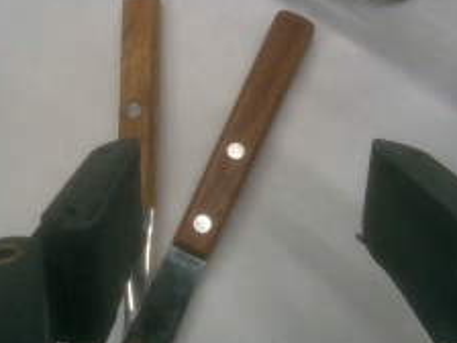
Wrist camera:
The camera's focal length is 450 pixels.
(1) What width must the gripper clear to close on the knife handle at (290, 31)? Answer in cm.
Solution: 1.4
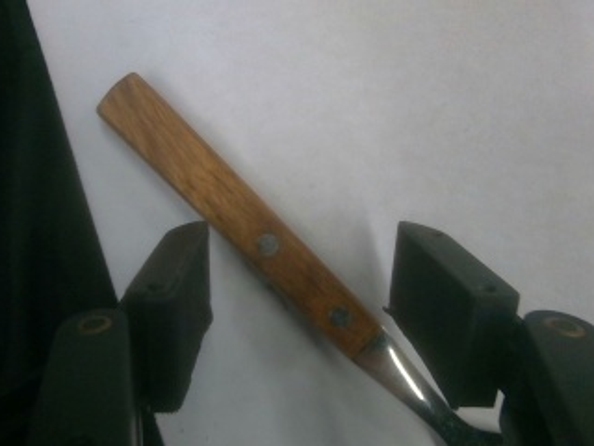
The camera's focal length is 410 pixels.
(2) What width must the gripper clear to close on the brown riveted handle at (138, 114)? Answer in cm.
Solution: 1.4
